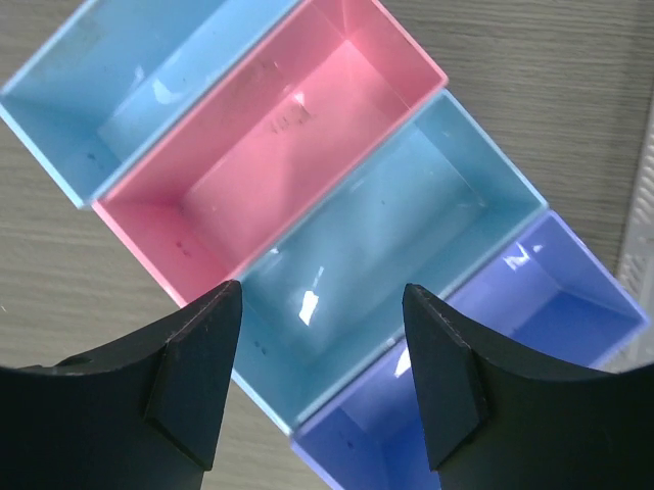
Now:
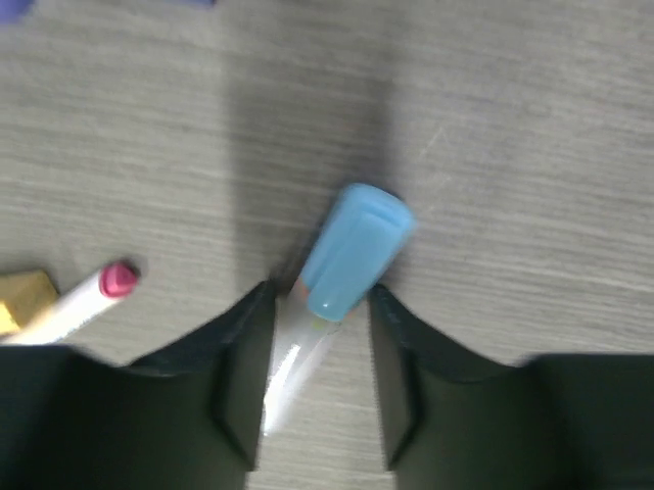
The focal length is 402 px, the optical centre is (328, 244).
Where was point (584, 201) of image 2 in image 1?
out of view
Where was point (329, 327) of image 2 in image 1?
out of view
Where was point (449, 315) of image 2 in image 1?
out of view
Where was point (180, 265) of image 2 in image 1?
out of view
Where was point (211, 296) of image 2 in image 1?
out of view
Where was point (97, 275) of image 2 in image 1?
out of view
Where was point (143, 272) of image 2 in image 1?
out of view
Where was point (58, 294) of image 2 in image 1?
out of view
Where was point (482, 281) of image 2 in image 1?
out of view
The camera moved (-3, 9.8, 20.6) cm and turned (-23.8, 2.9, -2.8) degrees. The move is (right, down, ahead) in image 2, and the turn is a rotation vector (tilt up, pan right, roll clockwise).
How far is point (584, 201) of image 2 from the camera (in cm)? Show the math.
In image 1: out of view, so can't triangulate
Depth ≈ 13.3 cm
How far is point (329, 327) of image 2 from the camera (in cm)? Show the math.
In image 1: out of view, so can't triangulate
Depth ≈ 14.4 cm
